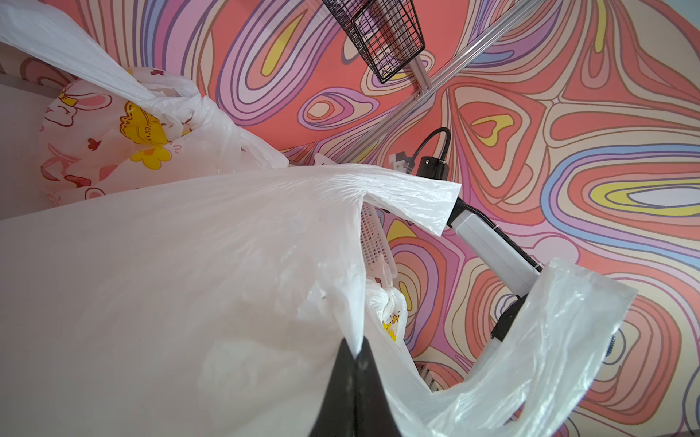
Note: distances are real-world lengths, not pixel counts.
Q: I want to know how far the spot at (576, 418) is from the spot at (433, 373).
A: 34.8 centimeters
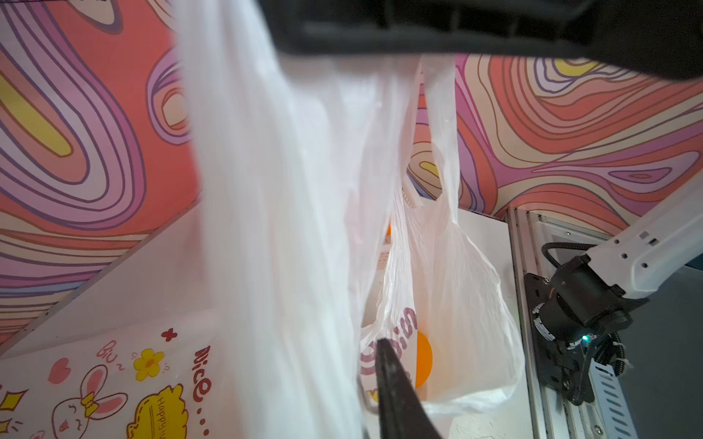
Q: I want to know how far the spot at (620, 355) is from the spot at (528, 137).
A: 40.4 centimeters
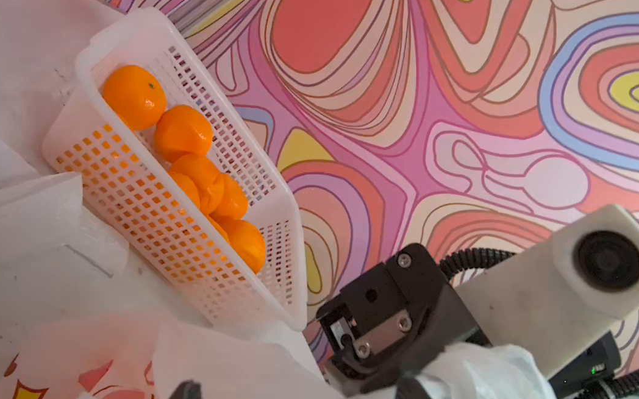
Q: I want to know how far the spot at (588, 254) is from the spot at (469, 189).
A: 55.7 centimeters
